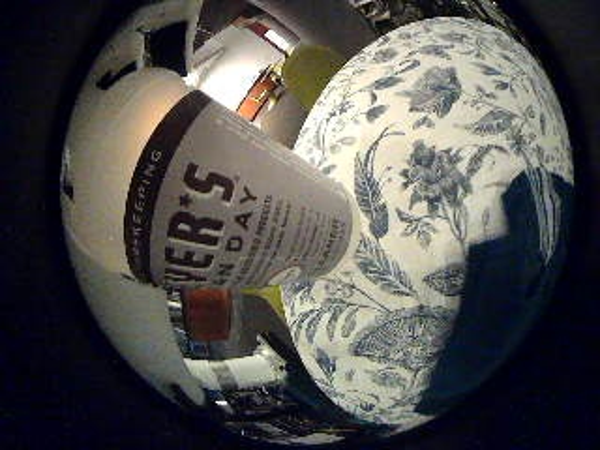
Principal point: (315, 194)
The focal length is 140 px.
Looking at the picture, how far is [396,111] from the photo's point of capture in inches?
6.66

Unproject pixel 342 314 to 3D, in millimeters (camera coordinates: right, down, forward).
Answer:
(28, 144, 125)

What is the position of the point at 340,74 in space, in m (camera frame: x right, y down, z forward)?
(0.061, -0.304, 0.311)

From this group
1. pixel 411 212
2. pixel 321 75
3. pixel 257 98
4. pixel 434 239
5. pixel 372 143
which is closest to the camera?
pixel 434 239

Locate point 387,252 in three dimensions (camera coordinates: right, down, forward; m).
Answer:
(0.070, 0.064, 0.125)

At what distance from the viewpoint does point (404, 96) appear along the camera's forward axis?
167 millimetres

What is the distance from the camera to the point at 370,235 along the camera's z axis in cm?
14.3

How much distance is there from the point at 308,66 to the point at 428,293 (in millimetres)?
1096

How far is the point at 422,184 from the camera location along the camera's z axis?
0.123m

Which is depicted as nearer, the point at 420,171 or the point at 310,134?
the point at 420,171

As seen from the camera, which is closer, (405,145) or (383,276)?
(383,276)

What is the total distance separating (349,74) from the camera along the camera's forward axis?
0.283 meters

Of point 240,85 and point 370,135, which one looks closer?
point 370,135

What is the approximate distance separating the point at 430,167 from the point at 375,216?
0.079 meters

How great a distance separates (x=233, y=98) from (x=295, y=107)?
2.501 metres

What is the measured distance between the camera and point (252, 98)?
382.4cm

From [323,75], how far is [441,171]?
0.957 meters

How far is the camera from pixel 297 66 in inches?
29.04

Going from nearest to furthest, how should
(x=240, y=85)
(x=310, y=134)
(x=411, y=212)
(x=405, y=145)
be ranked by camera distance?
(x=411, y=212)
(x=405, y=145)
(x=310, y=134)
(x=240, y=85)

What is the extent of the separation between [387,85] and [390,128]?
10.4cm

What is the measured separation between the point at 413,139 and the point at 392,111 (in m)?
0.061

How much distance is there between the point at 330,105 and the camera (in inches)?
10.96

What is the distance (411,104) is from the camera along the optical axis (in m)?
0.156
